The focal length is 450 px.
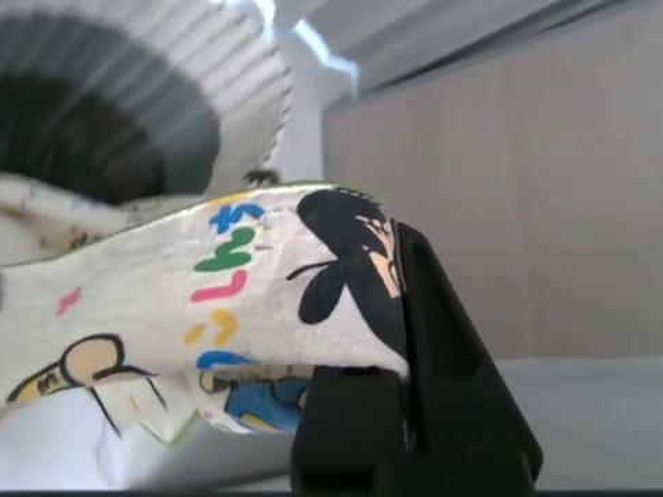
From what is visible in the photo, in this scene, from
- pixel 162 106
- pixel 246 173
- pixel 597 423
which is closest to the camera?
pixel 246 173

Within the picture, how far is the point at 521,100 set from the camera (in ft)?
3.443

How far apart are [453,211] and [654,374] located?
0.543m

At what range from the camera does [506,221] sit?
1.025m

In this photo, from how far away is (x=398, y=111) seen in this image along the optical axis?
4.107 feet

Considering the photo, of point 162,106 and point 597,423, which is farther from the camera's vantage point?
point 597,423

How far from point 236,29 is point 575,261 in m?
0.801

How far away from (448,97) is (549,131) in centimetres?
28.7

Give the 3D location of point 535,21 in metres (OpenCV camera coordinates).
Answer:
(0.552, -0.615, 1.171)

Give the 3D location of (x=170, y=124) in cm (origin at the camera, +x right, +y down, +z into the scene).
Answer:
(-27.3, -21.1, 76.3)

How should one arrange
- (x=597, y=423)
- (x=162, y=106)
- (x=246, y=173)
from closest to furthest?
(x=246, y=173)
(x=162, y=106)
(x=597, y=423)

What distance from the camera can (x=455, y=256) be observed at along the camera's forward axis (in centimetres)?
108.7

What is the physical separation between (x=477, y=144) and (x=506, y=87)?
0.154 m

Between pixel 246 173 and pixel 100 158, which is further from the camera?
pixel 100 158

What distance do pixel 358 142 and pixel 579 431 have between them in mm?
924

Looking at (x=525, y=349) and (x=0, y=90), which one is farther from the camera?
(x=525, y=349)

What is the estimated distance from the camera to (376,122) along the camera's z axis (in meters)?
1.290

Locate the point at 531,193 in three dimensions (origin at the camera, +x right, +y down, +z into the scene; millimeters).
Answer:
(459, -126, 1001)

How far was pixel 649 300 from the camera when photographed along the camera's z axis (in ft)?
2.796

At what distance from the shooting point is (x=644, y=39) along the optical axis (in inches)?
36.01

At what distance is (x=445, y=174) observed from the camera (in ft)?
3.706

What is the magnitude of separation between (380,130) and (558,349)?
74.0 cm

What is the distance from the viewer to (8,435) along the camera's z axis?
703mm
